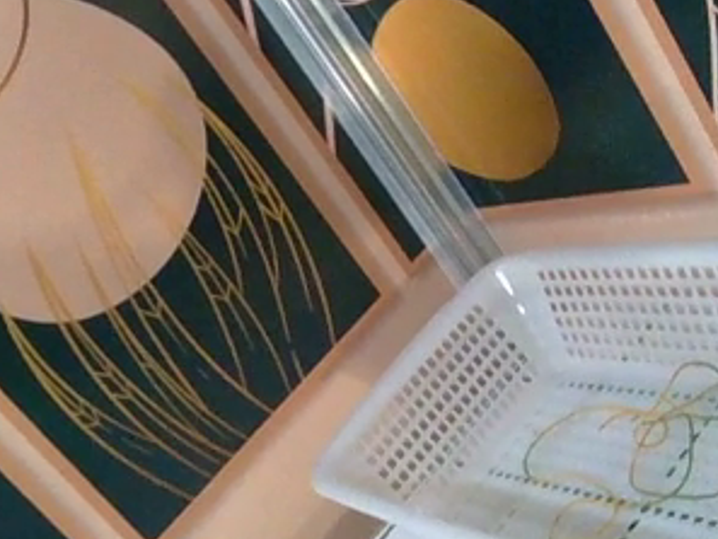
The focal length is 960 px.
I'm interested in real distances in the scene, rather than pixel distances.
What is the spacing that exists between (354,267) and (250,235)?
0.11 meters

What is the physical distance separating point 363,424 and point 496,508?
0.12 m

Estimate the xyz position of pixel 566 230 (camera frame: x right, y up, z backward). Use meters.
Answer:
(0.168, 0.030, -0.836)

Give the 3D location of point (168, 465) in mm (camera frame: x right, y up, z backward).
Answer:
(-156, -161, -765)

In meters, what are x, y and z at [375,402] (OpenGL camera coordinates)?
(0.012, -0.105, -0.753)

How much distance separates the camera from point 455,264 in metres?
0.93

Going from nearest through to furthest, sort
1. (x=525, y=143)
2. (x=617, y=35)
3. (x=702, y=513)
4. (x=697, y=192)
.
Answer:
(x=702, y=513), (x=617, y=35), (x=697, y=192), (x=525, y=143)

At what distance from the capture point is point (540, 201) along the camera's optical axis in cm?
84.6

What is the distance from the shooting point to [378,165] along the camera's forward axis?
2.895ft

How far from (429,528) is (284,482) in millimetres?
256

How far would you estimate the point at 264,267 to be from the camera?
0.82 metres

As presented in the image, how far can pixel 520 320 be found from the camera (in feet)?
2.69

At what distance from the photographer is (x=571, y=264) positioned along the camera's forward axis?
0.76m

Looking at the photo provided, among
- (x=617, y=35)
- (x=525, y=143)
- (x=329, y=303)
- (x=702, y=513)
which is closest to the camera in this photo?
(x=702, y=513)

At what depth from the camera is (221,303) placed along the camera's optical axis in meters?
0.80

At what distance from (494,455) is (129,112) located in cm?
39.9

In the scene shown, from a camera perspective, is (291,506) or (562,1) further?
(291,506)

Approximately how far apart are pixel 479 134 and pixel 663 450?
299mm

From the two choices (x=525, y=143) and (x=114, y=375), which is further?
(x=525, y=143)

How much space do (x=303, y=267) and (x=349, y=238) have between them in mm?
55

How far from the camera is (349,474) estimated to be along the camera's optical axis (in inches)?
28.35

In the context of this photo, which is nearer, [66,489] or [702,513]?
[702,513]

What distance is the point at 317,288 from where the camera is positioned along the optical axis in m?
0.85
